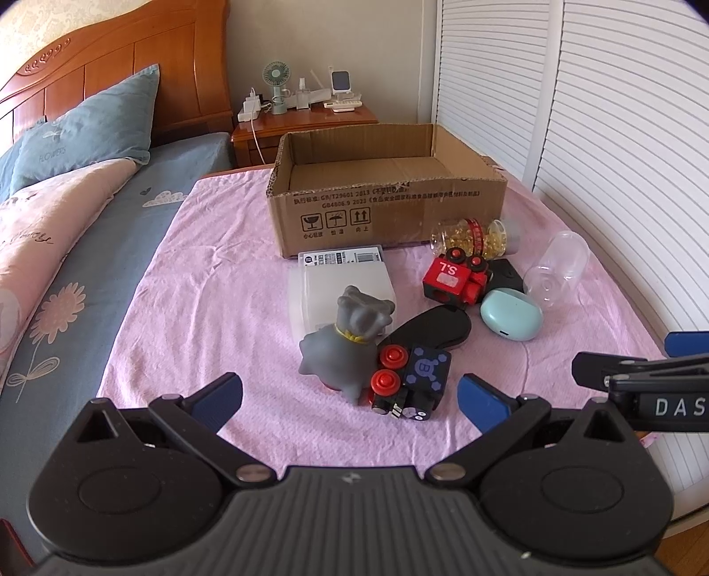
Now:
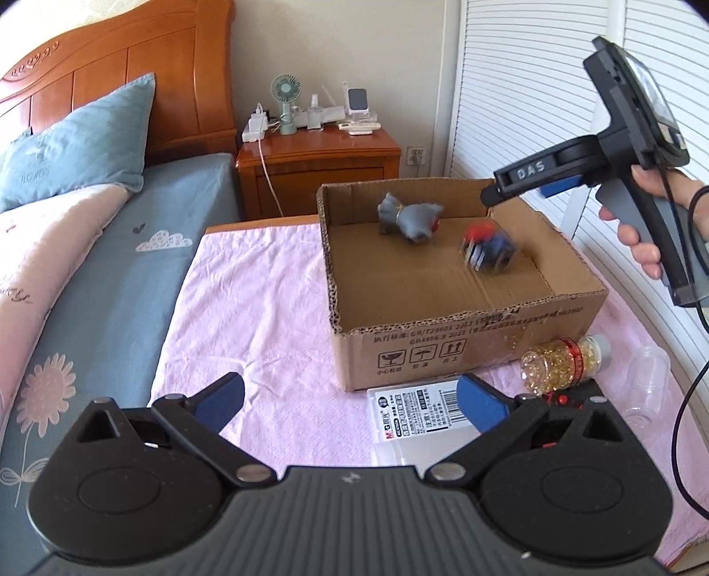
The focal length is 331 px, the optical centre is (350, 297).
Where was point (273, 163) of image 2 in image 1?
[264, 137]
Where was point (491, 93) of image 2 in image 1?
[464, 69]
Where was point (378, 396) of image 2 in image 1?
[305, 256]
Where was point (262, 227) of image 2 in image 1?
[243, 172]
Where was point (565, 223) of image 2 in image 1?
[526, 175]
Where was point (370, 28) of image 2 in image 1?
[353, 17]
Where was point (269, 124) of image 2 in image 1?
[262, 106]
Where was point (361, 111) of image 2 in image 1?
[344, 91]
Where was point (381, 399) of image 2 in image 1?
[307, 257]
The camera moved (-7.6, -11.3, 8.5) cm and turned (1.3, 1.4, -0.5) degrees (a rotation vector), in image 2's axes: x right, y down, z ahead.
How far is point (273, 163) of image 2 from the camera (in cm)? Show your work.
Same point in image 1: (264, 137)
Lens distortion: too large to triangulate
Depth by eye ≈ 85.4 cm
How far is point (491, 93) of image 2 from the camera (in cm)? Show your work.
Same point in image 1: (464, 69)
Lens distortion: too large to triangulate
Depth by eye ≈ 87.4 cm
